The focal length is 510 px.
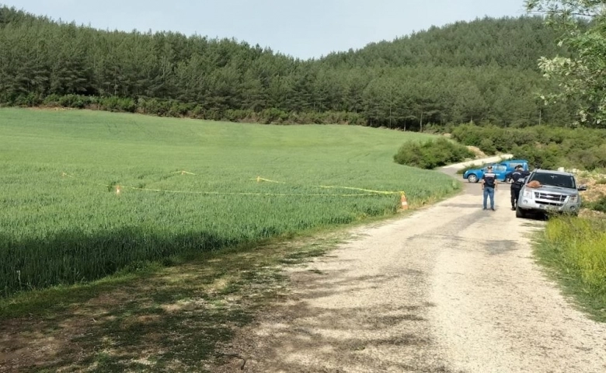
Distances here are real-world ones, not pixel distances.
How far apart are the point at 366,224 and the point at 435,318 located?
8808 millimetres

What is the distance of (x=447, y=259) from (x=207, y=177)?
20.5m

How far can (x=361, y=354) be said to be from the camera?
470 centimetres

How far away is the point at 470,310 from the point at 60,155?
39849mm

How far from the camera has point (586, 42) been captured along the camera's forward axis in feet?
32.7

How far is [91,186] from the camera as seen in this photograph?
21750 mm

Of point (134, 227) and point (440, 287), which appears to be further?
point (134, 227)

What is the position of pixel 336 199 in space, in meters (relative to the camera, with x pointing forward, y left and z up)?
(19.39, -1.27, -0.49)

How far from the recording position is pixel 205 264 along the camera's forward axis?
8891mm

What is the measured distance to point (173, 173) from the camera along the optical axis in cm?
2998

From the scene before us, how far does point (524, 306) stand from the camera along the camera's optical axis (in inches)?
255

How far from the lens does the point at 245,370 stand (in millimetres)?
4309

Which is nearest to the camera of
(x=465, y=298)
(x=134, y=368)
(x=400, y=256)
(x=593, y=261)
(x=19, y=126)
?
(x=134, y=368)

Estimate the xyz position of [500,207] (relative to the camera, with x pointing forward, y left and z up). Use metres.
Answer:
(22.11, -8.65, -0.93)

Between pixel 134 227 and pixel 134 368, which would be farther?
pixel 134 227

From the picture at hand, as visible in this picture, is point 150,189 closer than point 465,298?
No

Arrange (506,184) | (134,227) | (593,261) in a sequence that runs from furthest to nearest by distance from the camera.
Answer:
1. (506,184)
2. (134,227)
3. (593,261)

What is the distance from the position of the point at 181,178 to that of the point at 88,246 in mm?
18224

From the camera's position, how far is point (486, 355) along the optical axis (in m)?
4.76

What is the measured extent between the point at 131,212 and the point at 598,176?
93.7ft

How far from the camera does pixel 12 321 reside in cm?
552

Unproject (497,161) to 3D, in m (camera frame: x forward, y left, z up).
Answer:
(62.09, -23.90, 3.10)

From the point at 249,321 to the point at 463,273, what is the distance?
4.20 meters
